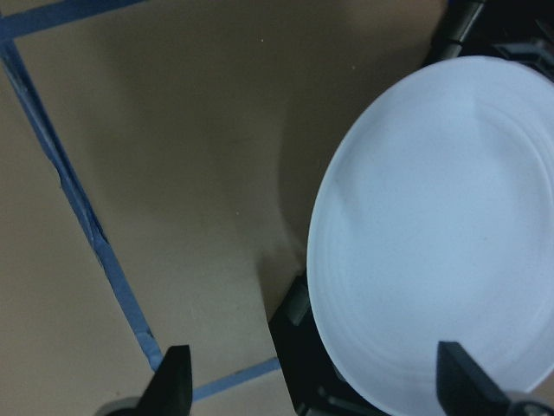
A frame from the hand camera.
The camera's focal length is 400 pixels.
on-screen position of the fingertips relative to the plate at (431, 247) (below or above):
Below.
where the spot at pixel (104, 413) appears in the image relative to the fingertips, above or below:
Below.
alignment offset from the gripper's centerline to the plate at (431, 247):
8.1 centimeters right, 2.4 centimeters up.
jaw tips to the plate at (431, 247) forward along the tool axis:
9.3 centimeters.
